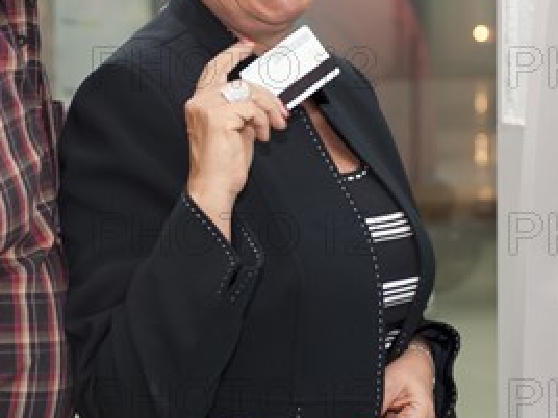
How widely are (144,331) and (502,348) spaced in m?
1.00

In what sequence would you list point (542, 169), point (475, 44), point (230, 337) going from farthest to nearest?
point (475, 44) > point (542, 169) > point (230, 337)

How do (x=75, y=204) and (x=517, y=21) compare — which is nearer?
(x=75, y=204)

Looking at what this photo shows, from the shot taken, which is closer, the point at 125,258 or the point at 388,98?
the point at 125,258

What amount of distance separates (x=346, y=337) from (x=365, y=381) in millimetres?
63

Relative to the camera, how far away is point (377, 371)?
209 cm

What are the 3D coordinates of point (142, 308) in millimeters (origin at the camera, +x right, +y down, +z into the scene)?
(-147, 107, 1925)

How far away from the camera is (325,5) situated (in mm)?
3538

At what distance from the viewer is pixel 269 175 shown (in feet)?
6.77

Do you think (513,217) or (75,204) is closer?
(75,204)

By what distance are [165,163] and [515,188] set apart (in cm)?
85

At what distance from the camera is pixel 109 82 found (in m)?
2.04

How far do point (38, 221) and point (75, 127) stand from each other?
0.66ft

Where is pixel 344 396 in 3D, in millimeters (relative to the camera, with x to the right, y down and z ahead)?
(76, 218, 2082)

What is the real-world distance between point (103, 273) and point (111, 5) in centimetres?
210

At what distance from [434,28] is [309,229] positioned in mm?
1473

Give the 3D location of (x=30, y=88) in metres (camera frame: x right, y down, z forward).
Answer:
(-0.26, -0.13, 1.87)

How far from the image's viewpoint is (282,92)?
2023mm

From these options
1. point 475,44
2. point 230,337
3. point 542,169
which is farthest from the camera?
point 475,44

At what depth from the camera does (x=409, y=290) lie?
2.14m

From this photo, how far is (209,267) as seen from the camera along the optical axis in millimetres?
1910

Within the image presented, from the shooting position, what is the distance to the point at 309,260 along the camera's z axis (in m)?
2.03

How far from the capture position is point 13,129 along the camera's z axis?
1.80m
